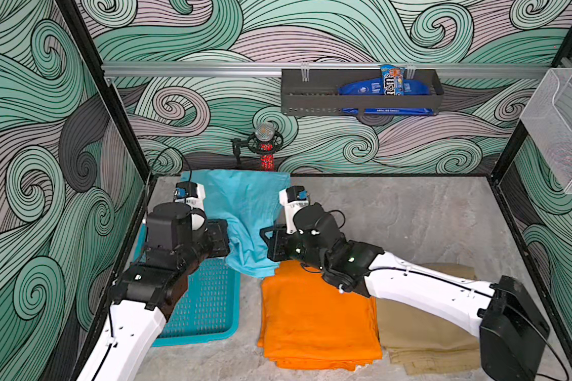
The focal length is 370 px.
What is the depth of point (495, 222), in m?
1.116
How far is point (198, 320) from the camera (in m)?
0.915
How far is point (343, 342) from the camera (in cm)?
84.3
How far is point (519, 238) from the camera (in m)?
1.137
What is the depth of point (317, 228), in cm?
59.1
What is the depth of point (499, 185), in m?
1.275
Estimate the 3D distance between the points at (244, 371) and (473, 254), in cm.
69.1
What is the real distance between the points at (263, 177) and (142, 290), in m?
0.441
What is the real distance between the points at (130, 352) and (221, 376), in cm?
43.1
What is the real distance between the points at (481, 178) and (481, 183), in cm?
1.9
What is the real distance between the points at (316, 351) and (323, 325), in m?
0.065
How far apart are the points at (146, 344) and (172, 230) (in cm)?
15.9
